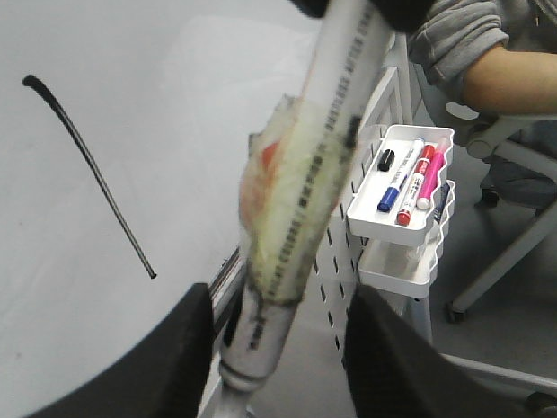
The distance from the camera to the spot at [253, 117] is 28.4 centimetres.
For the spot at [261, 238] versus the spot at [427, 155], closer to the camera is the spot at [261, 238].
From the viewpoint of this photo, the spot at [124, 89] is 19.6 centimetres away.
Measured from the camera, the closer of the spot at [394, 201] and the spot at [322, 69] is the spot at [322, 69].
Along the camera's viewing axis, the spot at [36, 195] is 16.8 centimetres out.
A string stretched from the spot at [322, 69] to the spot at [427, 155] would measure 49.9 centimetres.
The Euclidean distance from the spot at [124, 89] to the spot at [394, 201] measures 37.1 centimetres.
